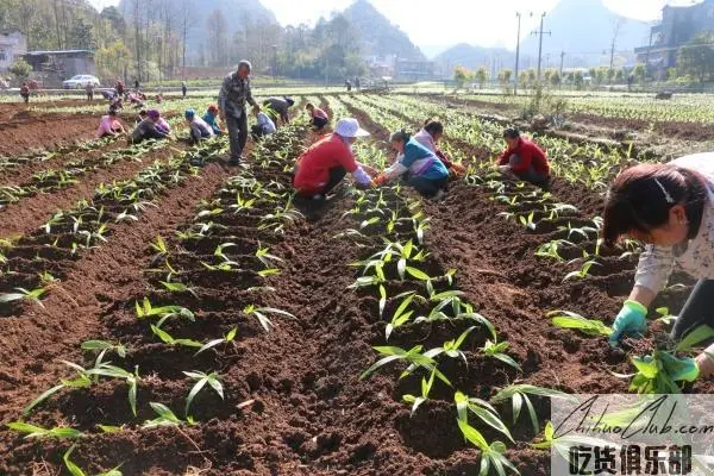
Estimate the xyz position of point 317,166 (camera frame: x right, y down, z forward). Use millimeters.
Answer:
(-498, -900, 7109)

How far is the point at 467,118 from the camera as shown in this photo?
1973cm

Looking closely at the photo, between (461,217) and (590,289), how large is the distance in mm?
2924

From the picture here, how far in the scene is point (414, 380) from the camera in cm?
310

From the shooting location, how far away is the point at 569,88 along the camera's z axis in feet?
227

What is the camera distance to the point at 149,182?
7.55m

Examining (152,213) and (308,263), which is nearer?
(308,263)

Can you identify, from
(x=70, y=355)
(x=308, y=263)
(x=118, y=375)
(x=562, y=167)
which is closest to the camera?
(x=118, y=375)

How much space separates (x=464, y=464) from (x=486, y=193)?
17.7ft

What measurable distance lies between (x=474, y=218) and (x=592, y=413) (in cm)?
435

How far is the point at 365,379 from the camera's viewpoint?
3209mm

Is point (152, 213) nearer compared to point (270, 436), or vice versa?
point (270, 436)

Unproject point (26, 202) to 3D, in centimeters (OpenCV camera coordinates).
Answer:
(-410, -44, 706)

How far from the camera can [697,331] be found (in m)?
2.53

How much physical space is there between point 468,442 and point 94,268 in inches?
145

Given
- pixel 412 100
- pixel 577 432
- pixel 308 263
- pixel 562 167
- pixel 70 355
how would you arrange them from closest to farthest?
pixel 577 432 → pixel 70 355 → pixel 308 263 → pixel 562 167 → pixel 412 100

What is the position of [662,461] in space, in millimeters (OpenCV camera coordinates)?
(1226, 896, 2285)

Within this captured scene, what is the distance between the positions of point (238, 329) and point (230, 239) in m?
1.76

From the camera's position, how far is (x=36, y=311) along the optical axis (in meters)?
4.01

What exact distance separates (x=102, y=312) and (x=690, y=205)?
390cm

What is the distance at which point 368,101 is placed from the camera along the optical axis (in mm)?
30969

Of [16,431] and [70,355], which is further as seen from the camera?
[70,355]

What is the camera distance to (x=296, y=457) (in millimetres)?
2766
